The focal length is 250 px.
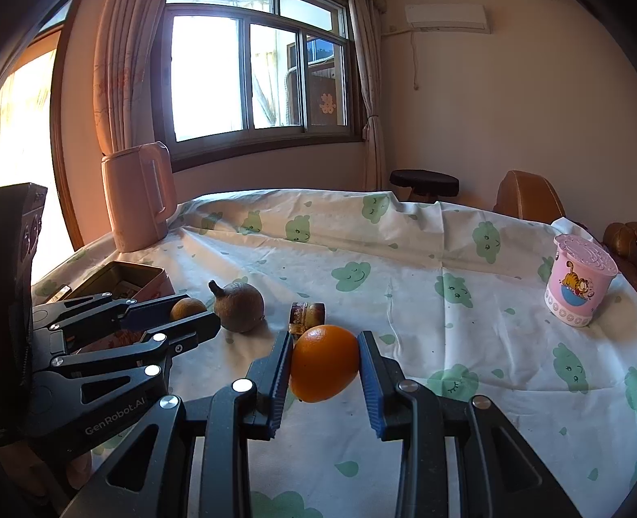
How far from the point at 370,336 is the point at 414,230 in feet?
0.827

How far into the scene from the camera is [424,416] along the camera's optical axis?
57mm

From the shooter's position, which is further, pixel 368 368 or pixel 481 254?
pixel 481 254

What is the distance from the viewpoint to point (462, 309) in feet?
0.736

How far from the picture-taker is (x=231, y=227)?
427mm

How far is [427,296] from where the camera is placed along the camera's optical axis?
0.819 feet

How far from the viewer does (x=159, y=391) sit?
7.9 centimetres

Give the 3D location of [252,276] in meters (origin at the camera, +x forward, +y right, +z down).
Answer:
(0.293, -0.079, 0.021)

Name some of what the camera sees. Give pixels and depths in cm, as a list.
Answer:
- orange [325,363]: 10.1 cm
- brown fruit [186,308]: 14.4 cm

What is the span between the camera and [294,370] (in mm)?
103

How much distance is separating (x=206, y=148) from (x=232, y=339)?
1.326m

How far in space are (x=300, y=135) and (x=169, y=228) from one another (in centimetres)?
145.2

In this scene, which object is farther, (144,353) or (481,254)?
(481,254)

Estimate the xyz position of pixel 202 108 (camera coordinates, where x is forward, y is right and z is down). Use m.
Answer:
(1.133, -0.665, -0.872)

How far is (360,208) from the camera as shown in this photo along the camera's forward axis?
0.376m

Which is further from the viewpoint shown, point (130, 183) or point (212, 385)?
point (130, 183)

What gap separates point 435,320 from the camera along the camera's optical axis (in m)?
0.216

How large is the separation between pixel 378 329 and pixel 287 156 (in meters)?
1.591
